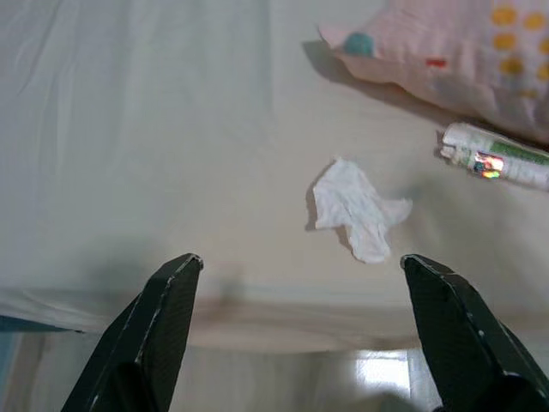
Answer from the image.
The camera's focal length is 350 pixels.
**Would the crumpled tissue near (357, 211) be more than 20 inches from the camera in this shot?**
No

**Need depth of the surface at (125, 187) from the camera.**
Approx. 13.6 inches

**How far is the crumpled tissue near (357, 211) away from the surface at (78, 213)?**
Approx. 10.5 inches

**distance camera the surface at (78, 213)**
Approx. 13.2 inches

